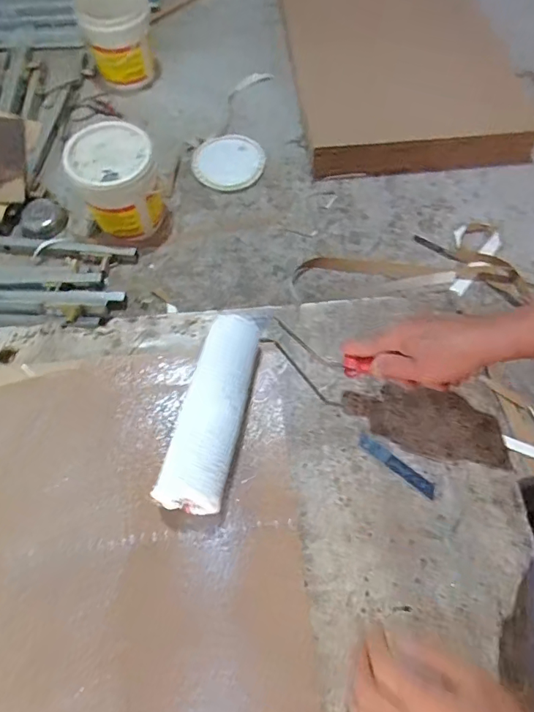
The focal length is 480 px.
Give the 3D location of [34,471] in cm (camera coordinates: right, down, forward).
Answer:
(-25.4, 12.7, 53.0)

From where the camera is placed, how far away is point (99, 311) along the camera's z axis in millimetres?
1541

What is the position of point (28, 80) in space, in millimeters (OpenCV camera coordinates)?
(-1007, -1167, 2047)

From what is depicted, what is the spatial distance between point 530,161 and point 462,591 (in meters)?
1.904

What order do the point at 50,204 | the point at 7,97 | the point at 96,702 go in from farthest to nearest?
the point at 7,97, the point at 50,204, the point at 96,702

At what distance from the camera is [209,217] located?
1.809 metres

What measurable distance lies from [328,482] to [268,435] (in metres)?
0.085

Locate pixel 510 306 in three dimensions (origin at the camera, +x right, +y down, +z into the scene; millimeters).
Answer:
(837, -169, 1661)

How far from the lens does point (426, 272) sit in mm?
1690

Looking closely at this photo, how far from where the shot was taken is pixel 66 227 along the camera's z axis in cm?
178.5

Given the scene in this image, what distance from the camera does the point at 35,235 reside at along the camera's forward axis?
1.759m

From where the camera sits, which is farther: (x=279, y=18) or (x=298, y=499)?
(x=279, y=18)

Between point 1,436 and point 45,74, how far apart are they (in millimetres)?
2114

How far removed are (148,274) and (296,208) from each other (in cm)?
60.8

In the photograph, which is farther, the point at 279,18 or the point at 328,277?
the point at 279,18

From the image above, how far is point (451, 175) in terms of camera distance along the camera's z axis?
6.205 ft

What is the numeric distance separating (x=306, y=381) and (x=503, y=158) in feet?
5.726

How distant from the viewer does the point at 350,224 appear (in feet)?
5.857

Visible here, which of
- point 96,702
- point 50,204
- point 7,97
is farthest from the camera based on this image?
point 7,97

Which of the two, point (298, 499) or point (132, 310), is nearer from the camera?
point (298, 499)

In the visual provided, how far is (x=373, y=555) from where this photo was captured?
51.3 cm

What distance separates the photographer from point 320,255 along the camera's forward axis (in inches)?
68.62

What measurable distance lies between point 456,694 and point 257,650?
0.184 meters
